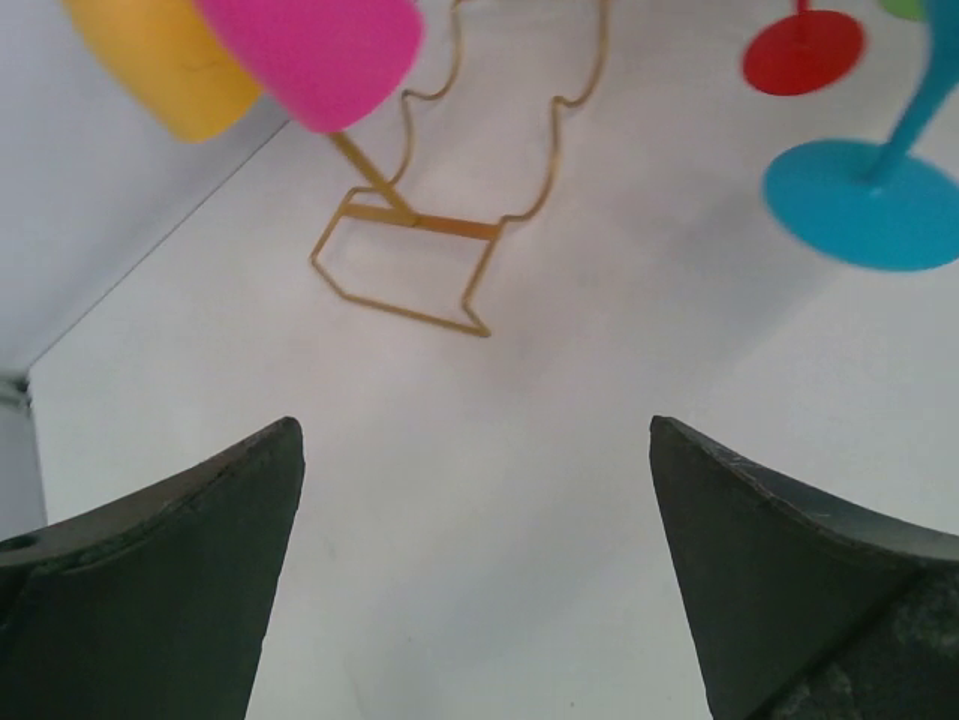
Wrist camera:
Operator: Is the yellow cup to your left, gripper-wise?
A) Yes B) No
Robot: A
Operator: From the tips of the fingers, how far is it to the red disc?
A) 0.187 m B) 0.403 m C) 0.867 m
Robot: B
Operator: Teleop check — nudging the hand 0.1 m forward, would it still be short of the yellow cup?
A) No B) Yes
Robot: B
